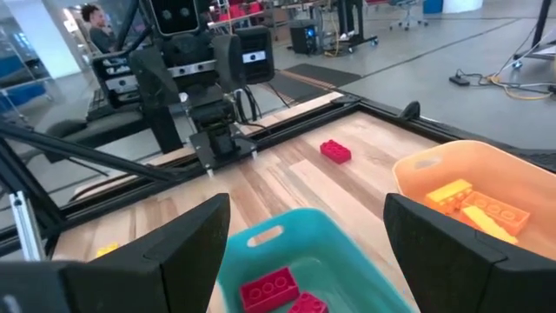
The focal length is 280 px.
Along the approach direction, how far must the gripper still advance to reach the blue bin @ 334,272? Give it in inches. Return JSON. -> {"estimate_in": 6.9}
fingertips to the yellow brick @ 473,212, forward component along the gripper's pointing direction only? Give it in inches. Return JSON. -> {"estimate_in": 8.0}
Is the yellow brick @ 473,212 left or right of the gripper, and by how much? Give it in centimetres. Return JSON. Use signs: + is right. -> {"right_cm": 22.6}
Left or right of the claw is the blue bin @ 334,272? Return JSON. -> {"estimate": "right"}
